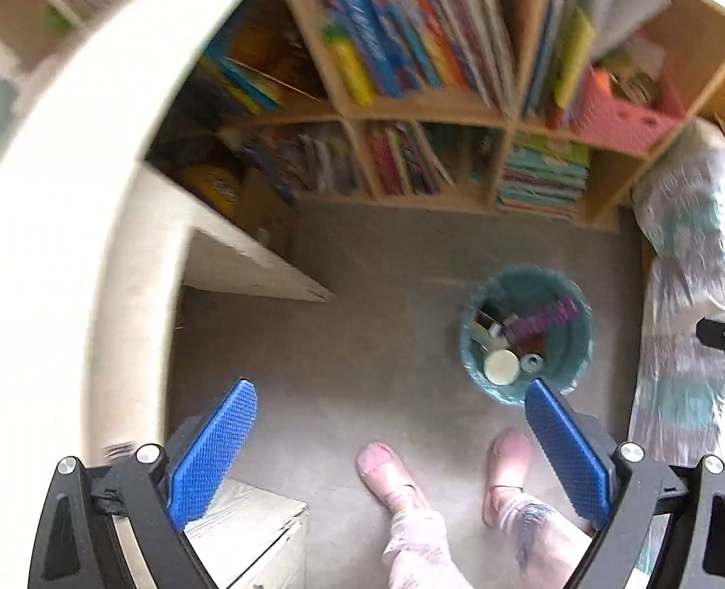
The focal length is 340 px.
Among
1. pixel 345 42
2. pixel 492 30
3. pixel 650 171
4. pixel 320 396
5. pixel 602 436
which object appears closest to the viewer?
pixel 602 436

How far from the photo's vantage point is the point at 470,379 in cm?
76.4

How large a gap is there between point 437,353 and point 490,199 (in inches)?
15.67

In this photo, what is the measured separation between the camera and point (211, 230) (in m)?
0.37

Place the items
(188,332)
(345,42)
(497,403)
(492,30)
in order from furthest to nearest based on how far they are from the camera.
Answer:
1. (188,332)
2. (497,403)
3. (345,42)
4. (492,30)

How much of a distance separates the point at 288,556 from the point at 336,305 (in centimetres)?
64.4

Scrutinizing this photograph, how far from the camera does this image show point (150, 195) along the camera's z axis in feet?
0.87

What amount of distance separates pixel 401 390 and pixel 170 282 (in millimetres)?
620

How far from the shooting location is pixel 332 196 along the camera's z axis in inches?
36.25

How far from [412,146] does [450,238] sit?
268mm

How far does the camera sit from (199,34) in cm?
13.7

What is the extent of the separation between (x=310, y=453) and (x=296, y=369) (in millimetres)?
226

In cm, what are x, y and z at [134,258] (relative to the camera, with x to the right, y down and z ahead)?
(-20.6, -3.2, 25.2)

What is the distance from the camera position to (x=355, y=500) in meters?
0.75

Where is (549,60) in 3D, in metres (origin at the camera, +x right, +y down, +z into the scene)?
(0.258, -0.336, 0.340)

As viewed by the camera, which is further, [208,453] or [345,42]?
[345,42]

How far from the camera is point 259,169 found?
0.74 metres

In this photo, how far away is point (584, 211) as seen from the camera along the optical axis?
765 millimetres

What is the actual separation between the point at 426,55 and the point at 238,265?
1.533 feet

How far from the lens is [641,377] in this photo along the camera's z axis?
54.0 cm

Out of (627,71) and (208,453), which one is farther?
(627,71)

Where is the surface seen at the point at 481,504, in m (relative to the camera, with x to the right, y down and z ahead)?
(0.287, 0.531, 0.692)
